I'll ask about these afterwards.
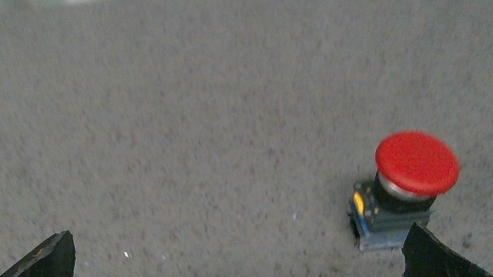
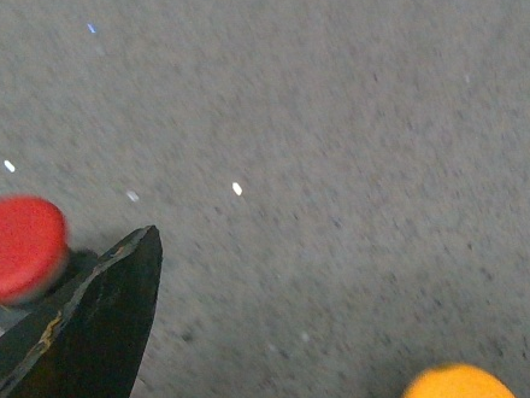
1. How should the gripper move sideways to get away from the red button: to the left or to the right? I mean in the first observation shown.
left
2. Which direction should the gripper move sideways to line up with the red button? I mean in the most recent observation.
left
